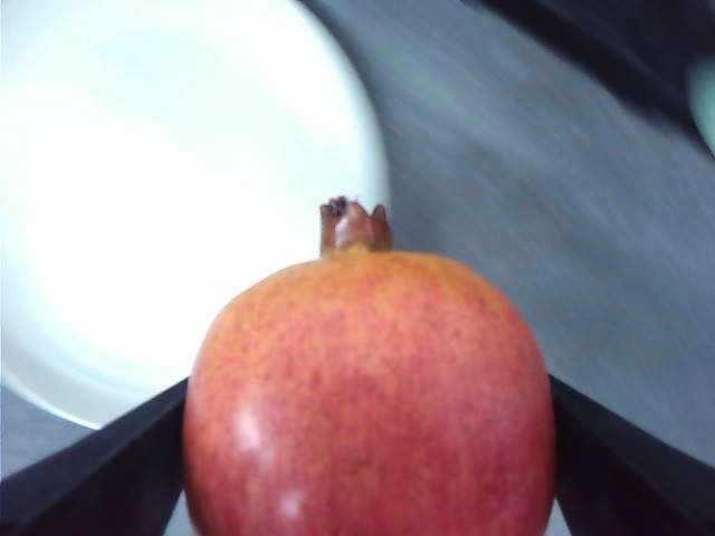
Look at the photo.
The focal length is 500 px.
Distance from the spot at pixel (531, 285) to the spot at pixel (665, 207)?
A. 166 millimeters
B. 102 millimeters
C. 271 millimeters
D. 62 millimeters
D
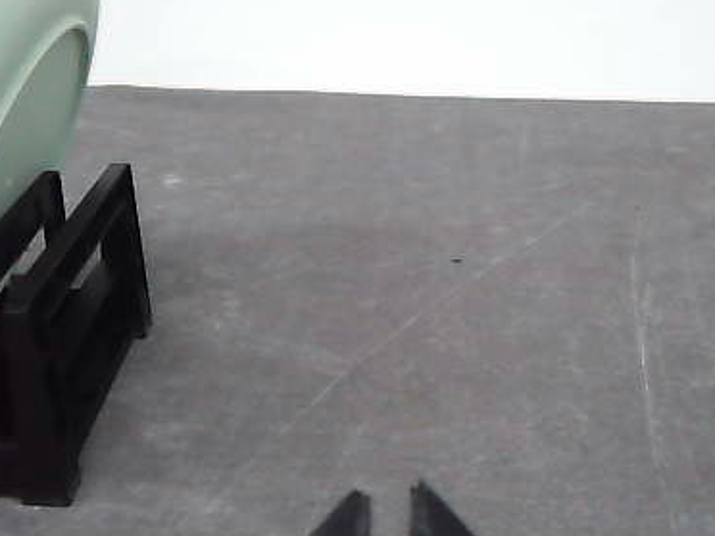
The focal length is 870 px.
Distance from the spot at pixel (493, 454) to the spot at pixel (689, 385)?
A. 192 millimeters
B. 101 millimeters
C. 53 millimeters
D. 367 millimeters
B
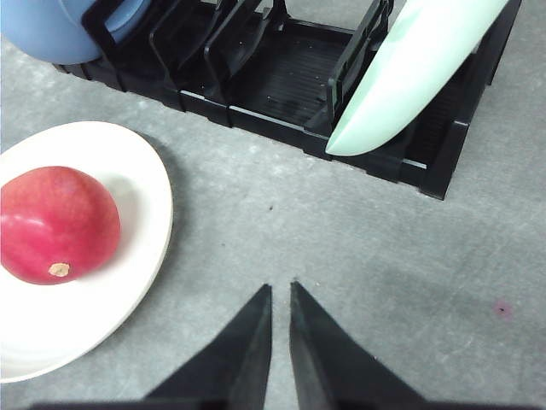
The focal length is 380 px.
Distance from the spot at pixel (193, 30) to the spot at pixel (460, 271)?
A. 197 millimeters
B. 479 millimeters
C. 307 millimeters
C
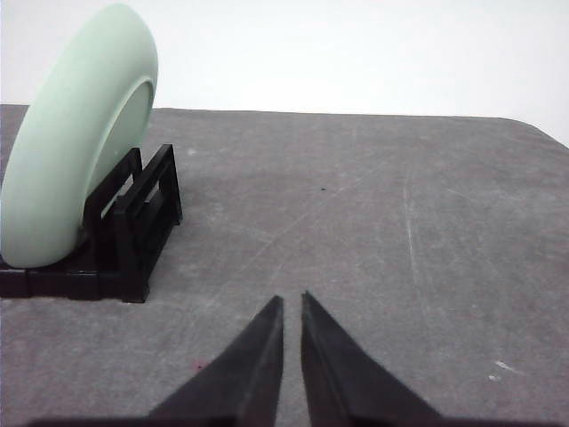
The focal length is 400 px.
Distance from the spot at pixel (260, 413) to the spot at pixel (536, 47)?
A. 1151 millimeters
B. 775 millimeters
B
